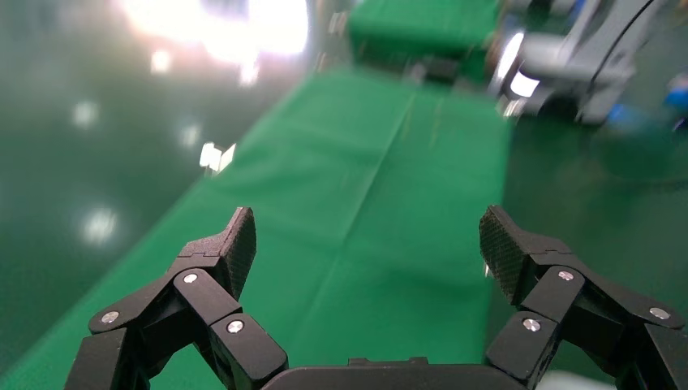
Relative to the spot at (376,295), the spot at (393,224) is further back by 9.7 centimetres.
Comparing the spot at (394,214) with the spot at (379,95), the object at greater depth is the spot at (379,95).
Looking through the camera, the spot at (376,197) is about 71.2 centimetres away.
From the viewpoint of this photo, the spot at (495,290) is 61.1 centimetres away.
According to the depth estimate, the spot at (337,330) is 52.9 centimetres from the camera.
